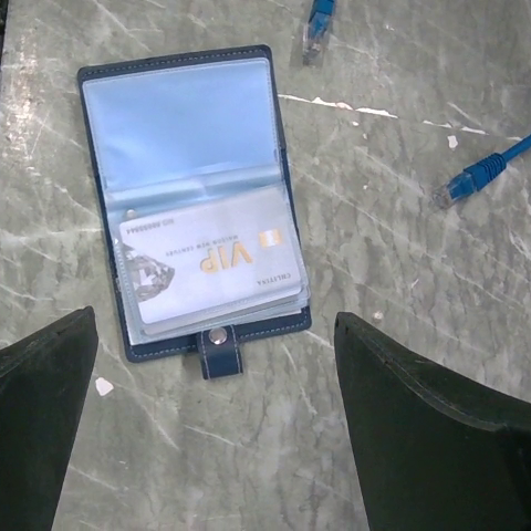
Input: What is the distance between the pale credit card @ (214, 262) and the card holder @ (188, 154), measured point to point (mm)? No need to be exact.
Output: I get 58 mm.
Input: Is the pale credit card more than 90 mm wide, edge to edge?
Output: no
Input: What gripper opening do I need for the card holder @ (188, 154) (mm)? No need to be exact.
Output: Something like 101 mm.
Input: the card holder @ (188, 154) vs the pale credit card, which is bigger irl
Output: That's the card holder.
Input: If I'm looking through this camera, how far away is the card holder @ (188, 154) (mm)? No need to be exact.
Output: It's about 249 mm away.
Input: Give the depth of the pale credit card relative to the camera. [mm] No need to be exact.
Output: It's 251 mm away.
